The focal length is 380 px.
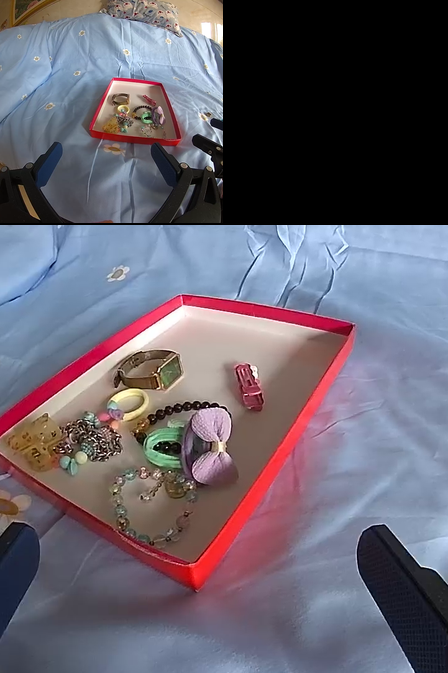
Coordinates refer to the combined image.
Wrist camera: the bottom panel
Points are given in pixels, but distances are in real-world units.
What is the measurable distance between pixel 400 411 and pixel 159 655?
249 millimetres

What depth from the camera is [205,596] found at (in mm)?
183

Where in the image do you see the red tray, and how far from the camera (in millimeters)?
(252, 495), 212 millimeters

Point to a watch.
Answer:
[150,370]

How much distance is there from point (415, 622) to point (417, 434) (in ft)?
0.715

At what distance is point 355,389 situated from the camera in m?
0.316

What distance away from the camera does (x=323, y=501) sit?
0.220 meters

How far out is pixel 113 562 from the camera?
0.203m

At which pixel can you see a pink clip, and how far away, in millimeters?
[249, 387], 307 millimeters

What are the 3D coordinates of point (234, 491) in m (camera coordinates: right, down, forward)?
(0.007, 0.027, 0.236)

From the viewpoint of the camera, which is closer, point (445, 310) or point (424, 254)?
point (445, 310)

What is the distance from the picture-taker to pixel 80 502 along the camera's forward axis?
0.242 metres

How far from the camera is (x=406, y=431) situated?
266 mm

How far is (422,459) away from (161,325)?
1.010 feet

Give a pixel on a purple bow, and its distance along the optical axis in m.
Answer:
(209, 449), 0.241 m

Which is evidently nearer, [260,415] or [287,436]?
[287,436]

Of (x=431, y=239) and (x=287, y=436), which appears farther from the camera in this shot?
(x=431, y=239)

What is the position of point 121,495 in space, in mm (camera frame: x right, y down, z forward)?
(-67, 31, 244)

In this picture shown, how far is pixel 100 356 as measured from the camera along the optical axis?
352 millimetres

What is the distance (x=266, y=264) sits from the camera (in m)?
0.537

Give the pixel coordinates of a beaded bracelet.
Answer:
(154, 502)

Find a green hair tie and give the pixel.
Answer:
[162, 445]

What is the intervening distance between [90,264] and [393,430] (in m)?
0.683
